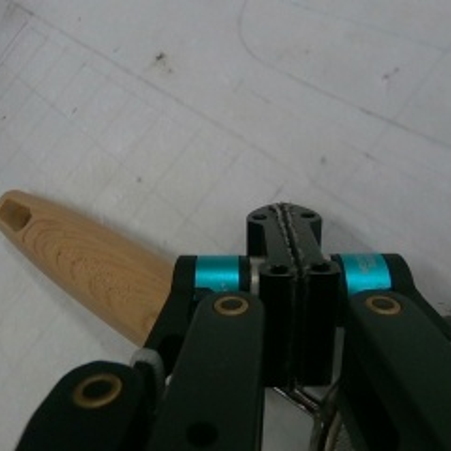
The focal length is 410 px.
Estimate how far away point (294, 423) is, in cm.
9.0
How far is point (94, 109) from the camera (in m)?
0.166
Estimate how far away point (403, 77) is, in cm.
11.4
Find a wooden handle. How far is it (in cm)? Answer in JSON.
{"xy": [113, 275], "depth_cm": 11.0}
